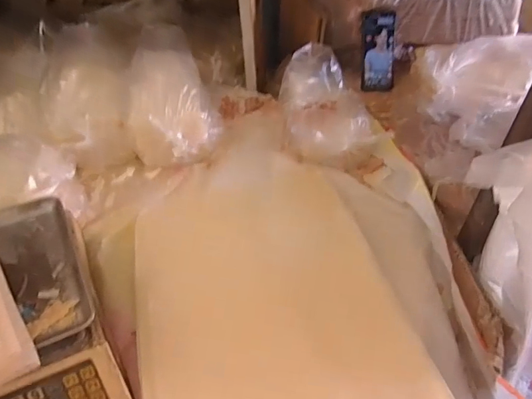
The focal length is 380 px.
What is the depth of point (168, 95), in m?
0.653
